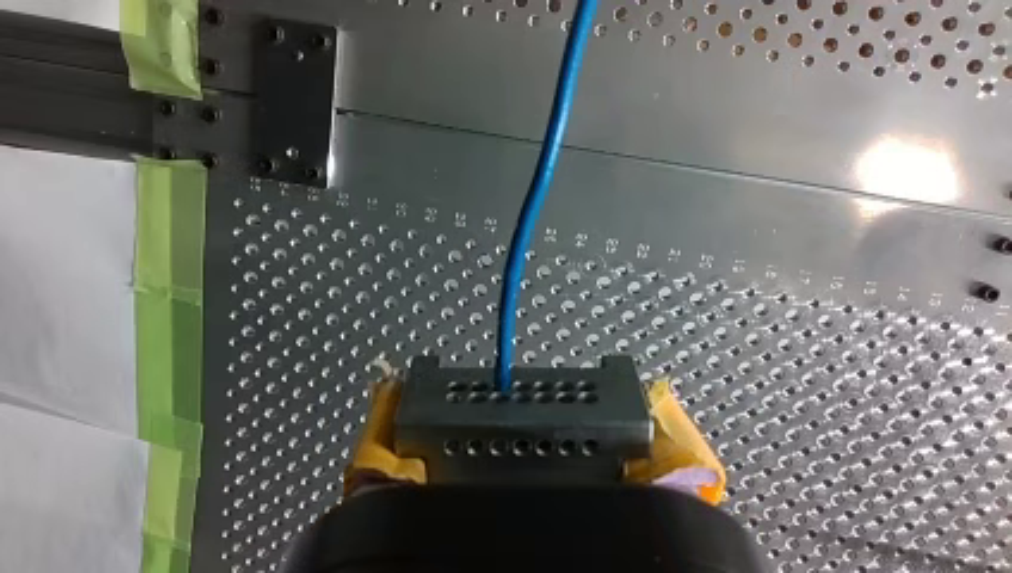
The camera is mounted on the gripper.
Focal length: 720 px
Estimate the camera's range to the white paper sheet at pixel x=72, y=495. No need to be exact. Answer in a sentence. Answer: The depth of the white paper sheet at pixel x=72, y=495 is 58 centimeters.
